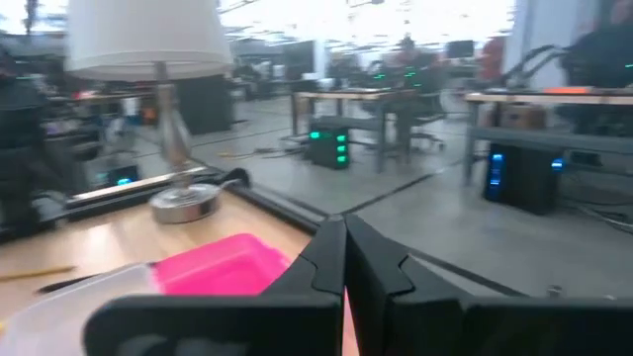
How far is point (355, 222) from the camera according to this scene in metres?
0.098

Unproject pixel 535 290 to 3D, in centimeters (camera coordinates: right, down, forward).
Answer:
(109.1, 56.3, 157.8)

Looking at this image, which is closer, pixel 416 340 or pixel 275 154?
pixel 416 340

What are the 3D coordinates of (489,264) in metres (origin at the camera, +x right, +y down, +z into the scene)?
(0.977, 0.494, 1.800)

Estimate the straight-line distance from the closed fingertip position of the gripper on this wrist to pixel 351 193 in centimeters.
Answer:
283.4

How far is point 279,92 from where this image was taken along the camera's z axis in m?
5.026

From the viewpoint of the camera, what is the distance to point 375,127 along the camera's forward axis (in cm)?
338.9

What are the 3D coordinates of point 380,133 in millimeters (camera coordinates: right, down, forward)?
(669, -462, 3355)

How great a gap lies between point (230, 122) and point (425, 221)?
3779 millimetres

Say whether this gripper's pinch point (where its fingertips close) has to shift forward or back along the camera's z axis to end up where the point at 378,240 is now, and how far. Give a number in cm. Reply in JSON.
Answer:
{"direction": "back", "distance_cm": 2.6}

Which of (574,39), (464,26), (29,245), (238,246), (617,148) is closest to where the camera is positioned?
(238,246)

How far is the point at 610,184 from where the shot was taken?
2710 millimetres

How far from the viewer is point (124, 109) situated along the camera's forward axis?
444.8 centimetres

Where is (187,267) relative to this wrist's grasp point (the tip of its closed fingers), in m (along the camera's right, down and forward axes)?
(-0.179, 0.100, 0.308)

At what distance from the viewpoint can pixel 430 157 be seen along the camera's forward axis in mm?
3929

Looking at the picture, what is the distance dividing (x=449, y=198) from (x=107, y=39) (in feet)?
8.858

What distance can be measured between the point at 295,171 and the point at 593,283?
266.7cm

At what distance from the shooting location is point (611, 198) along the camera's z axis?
2492 mm

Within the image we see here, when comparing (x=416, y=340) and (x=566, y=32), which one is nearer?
(x=416, y=340)

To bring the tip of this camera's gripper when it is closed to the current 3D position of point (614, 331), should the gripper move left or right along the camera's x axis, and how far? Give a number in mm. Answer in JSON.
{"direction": "right", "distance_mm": 21}

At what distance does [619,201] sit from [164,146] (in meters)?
3.198

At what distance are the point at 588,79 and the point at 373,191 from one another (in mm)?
2185

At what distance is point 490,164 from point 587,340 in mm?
2862

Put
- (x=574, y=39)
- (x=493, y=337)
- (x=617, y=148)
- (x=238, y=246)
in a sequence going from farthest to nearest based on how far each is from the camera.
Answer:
(x=574, y=39) → (x=617, y=148) → (x=238, y=246) → (x=493, y=337)

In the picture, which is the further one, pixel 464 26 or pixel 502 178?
pixel 464 26

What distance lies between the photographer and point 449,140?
437.2 cm

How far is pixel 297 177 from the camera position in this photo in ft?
11.230
